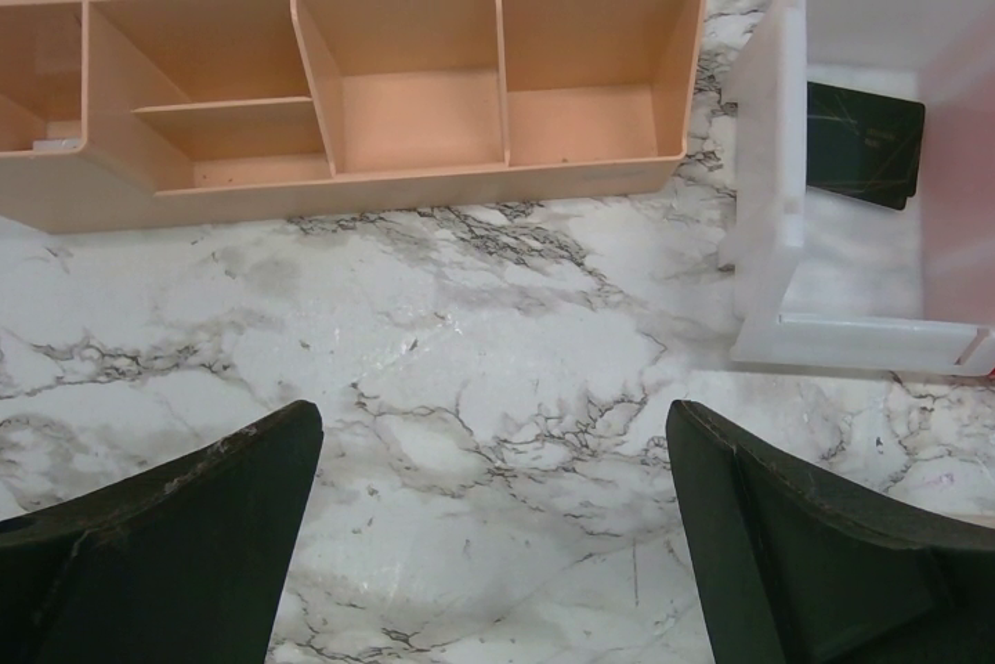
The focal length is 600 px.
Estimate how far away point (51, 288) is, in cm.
30.4
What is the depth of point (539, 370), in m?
0.303
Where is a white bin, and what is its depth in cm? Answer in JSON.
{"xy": [912, 289], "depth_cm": 31.0}
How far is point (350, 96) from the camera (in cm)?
29.3
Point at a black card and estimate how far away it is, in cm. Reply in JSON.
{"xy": [867, 125], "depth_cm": 31.5}
